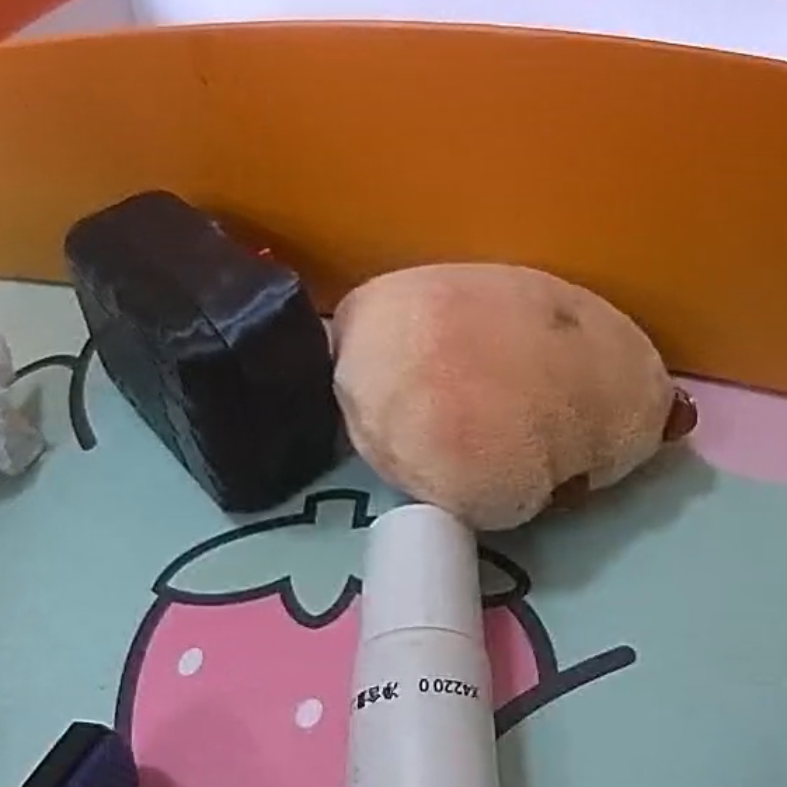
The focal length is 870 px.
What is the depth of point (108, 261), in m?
0.136
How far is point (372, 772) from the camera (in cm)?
10.1
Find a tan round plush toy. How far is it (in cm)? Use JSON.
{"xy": [497, 393], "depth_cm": 12.4}
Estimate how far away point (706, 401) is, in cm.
16.5
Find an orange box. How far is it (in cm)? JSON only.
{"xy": [646, 108], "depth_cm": 12.7}
